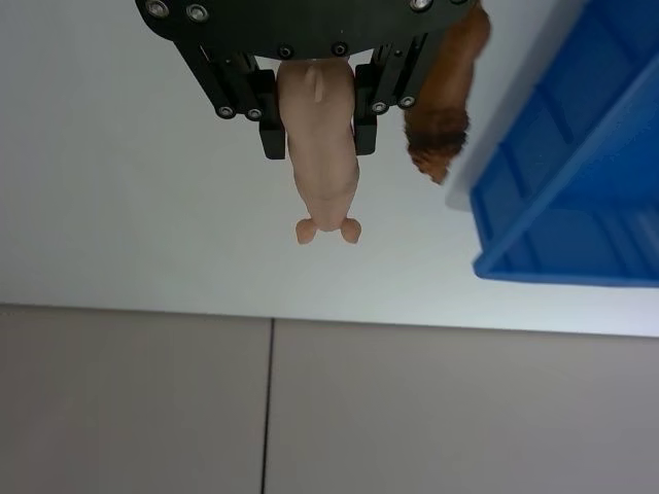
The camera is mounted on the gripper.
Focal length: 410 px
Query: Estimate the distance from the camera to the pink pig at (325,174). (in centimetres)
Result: 16.5
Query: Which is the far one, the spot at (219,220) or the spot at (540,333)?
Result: spot at (540,333)
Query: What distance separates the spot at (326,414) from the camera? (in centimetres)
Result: 47.7
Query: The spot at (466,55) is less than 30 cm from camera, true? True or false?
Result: true
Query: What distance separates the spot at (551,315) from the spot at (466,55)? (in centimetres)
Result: 46.0
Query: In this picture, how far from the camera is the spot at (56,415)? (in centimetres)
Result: 42.7
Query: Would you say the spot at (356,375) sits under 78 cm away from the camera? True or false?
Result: true
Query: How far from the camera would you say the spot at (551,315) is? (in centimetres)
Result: 53.5
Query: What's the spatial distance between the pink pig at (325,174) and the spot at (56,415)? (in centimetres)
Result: 44.4
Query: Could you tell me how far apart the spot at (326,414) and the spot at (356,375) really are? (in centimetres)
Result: 6.2
